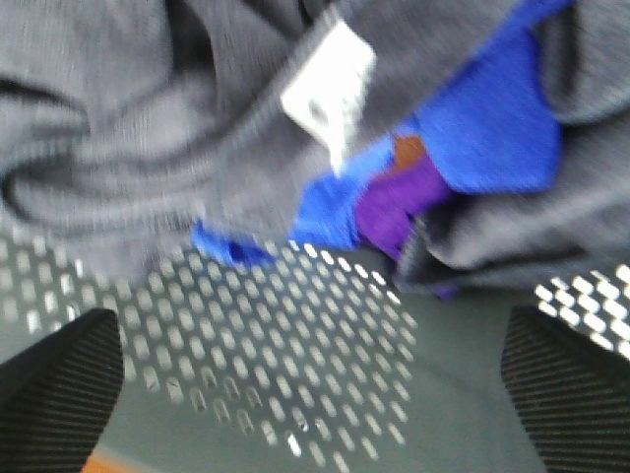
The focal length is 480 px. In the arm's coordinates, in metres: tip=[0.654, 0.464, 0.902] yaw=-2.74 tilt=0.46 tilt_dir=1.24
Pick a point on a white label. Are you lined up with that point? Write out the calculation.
White label: at (330, 83)
Going straight down, the gripper lands at: (386, 151)
Error right in the picture ≈ -0.009 m
Error up in the picture ≈ 0.051 m
Picture right, in the arm's axes = (cos(yaw), sin(yaw)) = (cos(-2.74), sin(-2.74)) = (-0.920, -0.391)
Picture up, in the arm's axes = (-sin(yaw), cos(yaw)) = (0.391, -0.920)
Move = error right × picture right + error up × picture up = -0.009 × (-0.920, -0.391) + 0.051 × (0.391, -0.920) = (0.028, -0.043) m
Goal = tip + move = (0.654, 0.464) + (0.028, -0.043) = (0.682, 0.421) m
Length of the move = √(0.028² + (-0.043)²) = 0.051 m
Lined up (within 0.02 m)? 0.051 ≥ 0.02, so no
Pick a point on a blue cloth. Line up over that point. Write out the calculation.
Blue cloth: at (492, 118)
Going straight down, the gripper lands at: (386, 151)
Error right in the picture ≈ 0.035 m
Error up in the picture ≈ 0.018 m
Picture right, in the arm's axes = (cos(yaw), sin(yaw)) = (cos(-2.74), sin(-2.74)) = (-0.920, -0.391)
Picture up, in the arm's axes = (-sin(yaw), cos(yaw)) = (0.391, -0.920)
Move = error right × picture right + error up × picture up = 0.035 × (-0.920, -0.391) + 0.018 × (0.391, -0.920) = (-0.025, -0.030) m
Goal = tip + move = (0.654, 0.464) + (-0.025, -0.030) = (0.629, 0.434) m
Length of the move = √((-0.025)² + (-0.030)²) = 0.039 m
Already lined up (within 0.02 m)? 0.039 ≥ 0.02, so no
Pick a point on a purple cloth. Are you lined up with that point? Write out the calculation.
Purple cloth: at (399, 202)
Going straight down, the gripper lands at: (386, 151)
Error right in the picture ≈ 0.005 m
Error up in the picture ≈ -0.054 m
Picture right, in the arm's axes = (cos(yaw), sin(yaw)) = (cos(-2.74), sin(-2.74)) = (-0.920, -0.391)
Picture up, in the arm's axes = (-sin(yaw), cos(yaw)) = (0.391, -0.920)
Move = error right × picture right + error up × picture up = 0.005 × (-0.920, -0.391) + (-0.054) × (0.391, -0.920) = (-0.026, 0.048) m
Goal = tip + move = (0.654, 0.464) + (-0.026, 0.048) = (0.628, 0.512) m
Length of the move = √((-0.026)² + 0.048²) = 0.055 m
Lined up (within 0.02 m)? 0.055 ≥ 0.02, so no
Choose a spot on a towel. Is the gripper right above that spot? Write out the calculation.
Towel: at (149, 129)
Going straight down, the gripper lands at: (386, 151)
Error right in the picture ≈ -0.079 m
Error up in the picture ≈ 0.013 m
Picture right, in the arm's axes = (cos(yaw), sin(yaw)) = (cos(-2.74), sin(-2.74)) = (-0.920, -0.391)
Picture up, in the arm's axes = (-sin(yaw), cos(yaw)) = (0.391, -0.920)
Move = error right × picture right + error up × picture up = -0.079 × (-0.920, -0.391) + 0.013 × (0.391, -0.920) = (0.078, 0.019) m
Goal = tip + move = (0.654, 0.464) + (0.078, 0.019) = (0.732, 0.483) m
Length of the move = √(0.078² + 0.019²) = 0.080 m
Lined up (within 0.02 m)? 0.080 ≥ 0.02, so no
